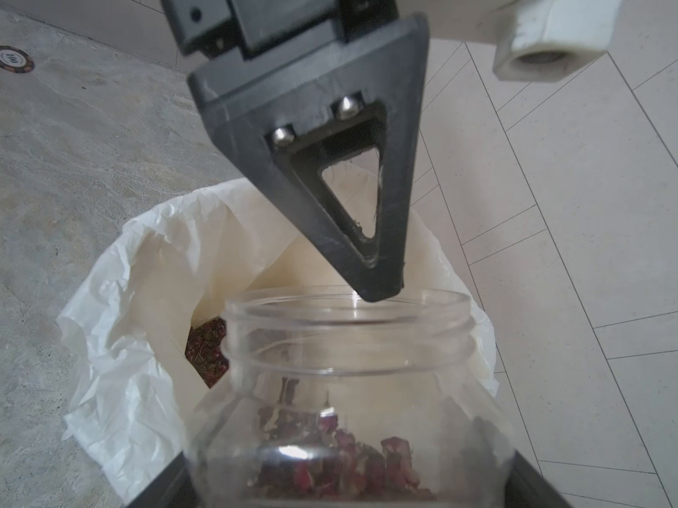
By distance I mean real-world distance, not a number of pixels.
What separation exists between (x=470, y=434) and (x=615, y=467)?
18.67 inches

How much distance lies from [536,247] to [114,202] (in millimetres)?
616

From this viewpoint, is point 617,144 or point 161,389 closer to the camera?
point 161,389

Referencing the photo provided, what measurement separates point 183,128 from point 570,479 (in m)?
0.81

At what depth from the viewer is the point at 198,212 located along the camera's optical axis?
0.17m

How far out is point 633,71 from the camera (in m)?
0.33

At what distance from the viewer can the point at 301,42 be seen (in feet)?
0.23

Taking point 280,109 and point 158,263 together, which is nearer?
point 280,109

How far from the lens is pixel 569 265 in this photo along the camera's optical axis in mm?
371

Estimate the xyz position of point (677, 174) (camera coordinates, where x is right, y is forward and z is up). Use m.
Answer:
(0.361, 0.296, 0.079)

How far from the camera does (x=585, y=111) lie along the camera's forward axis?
0.36 meters

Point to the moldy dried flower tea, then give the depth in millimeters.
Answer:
[335, 466], 55 millimeters

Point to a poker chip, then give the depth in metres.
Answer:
(13,60), 0.440 metres

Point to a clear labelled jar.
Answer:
[350,352]

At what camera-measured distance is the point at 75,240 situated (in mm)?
387

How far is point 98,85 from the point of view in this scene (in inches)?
19.43

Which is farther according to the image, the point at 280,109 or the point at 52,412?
the point at 52,412

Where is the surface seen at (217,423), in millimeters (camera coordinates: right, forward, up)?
(-29, 66, -38)

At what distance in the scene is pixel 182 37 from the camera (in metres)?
0.08

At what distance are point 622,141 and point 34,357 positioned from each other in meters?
0.71
